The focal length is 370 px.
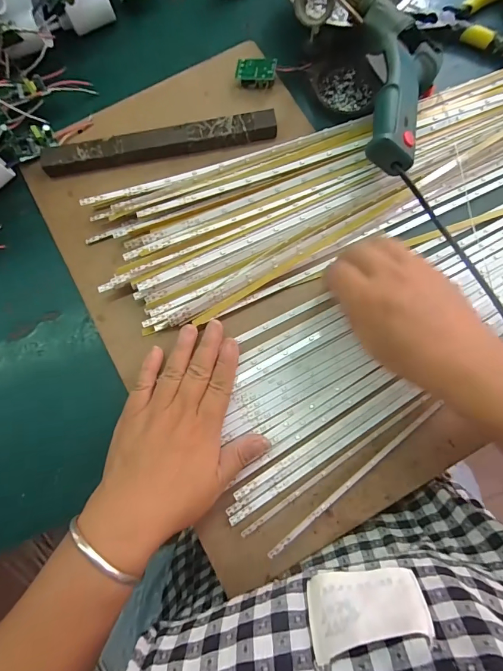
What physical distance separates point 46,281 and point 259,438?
0.763ft

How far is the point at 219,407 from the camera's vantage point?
285 mm

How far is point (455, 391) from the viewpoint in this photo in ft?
0.752

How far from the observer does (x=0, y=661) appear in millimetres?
209

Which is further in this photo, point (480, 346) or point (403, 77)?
point (403, 77)

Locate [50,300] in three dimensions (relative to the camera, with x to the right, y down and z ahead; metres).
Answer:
(-0.179, -0.032, 0.327)

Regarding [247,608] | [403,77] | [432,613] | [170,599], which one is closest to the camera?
[432,613]

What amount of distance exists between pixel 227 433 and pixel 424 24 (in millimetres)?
441

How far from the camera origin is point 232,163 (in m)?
0.331

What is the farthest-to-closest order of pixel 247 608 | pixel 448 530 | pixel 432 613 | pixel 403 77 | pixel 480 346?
1. pixel 403 77
2. pixel 448 530
3. pixel 480 346
4. pixel 247 608
5. pixel 432 613

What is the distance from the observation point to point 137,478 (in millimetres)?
254

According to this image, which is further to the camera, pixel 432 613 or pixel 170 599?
pixel 170 599

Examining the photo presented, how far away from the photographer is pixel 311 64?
353mm

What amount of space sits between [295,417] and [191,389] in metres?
0.087

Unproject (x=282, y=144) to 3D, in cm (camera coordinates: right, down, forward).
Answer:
(2.9, -17.6, 33.8)

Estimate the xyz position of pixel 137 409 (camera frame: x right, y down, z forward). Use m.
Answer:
(-0.088, 0.057, 0.282)

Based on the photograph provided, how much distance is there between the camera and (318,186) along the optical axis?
324 mm

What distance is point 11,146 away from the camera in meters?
0.340

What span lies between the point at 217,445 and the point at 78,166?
0.280m

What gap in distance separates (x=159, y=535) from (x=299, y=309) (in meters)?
0.201

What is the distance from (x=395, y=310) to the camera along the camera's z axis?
0.238 metres

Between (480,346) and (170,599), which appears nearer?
(480,346)

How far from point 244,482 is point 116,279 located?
19.6 centimetres
